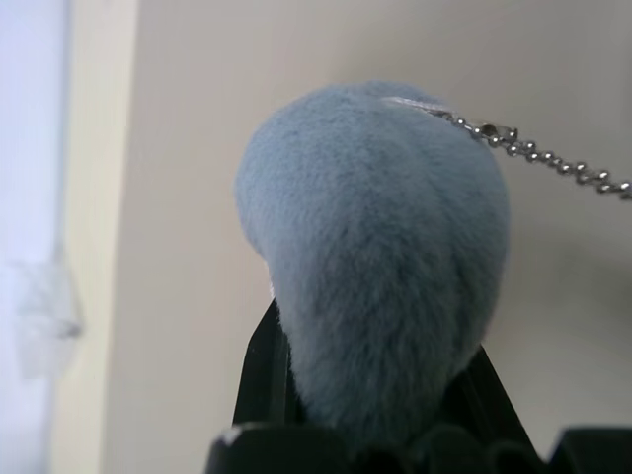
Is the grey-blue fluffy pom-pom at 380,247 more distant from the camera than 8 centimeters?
nope
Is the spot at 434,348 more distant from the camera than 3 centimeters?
yep
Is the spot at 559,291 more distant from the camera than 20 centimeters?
nope
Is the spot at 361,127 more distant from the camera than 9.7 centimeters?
nope
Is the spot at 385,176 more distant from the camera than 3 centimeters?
yep
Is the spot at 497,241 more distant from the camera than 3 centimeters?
yep
